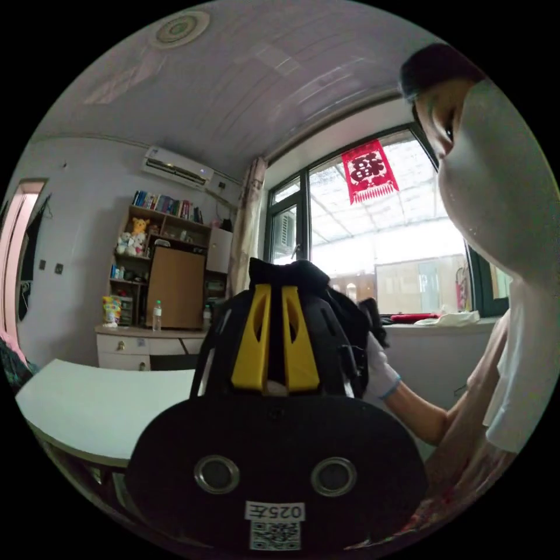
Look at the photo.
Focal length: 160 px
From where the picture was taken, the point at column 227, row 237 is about 1.94 m away.
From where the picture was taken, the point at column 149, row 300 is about 1.22 m away.
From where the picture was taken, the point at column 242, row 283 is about 1.56 m away.
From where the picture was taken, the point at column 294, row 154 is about 1.69 m away.
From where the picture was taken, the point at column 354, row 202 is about 1.40 m away.
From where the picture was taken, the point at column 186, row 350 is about 1.21 m away.
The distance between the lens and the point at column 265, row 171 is 1.84 m.
